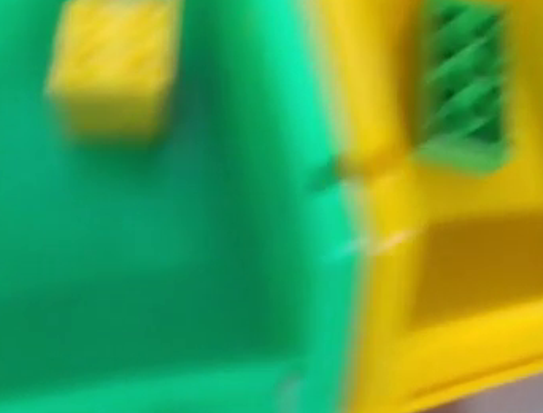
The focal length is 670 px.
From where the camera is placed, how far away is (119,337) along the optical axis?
0.639 feet

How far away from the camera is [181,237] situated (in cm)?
20.7

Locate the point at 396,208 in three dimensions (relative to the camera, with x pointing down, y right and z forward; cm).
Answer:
(0.0, 2.6, 13.8)

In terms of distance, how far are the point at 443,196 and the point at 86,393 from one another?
0.455 ft

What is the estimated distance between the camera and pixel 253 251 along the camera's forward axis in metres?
0.21

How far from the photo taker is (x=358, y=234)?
0.14 m

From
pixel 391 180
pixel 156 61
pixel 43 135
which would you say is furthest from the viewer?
pixel 43 135

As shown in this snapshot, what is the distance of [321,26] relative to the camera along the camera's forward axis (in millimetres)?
149

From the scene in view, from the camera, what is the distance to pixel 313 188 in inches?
5.42

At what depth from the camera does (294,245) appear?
0.16 m

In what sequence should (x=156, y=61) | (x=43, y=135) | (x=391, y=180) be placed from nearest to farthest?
1. (x=391, y=180)
2. (x=156, y=61)
3. (x=43, y=135)

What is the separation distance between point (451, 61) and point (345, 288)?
113mm

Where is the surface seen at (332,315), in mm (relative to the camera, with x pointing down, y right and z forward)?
(24, 14, 146)

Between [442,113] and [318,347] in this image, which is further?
[442,113]

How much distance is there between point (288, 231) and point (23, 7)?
0.434 ft

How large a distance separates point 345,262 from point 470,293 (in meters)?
0.10

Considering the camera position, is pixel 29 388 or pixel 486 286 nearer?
pixel 29 388

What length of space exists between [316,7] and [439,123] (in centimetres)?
7.9

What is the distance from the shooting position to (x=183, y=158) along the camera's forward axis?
0.21 m

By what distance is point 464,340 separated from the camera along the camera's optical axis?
0.17 m

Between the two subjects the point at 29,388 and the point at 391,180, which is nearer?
the point at 391,180

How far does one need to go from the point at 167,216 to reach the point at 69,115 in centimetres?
4.5

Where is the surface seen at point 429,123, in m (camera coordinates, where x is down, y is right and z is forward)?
(-0.028, 0.052, 0.212)
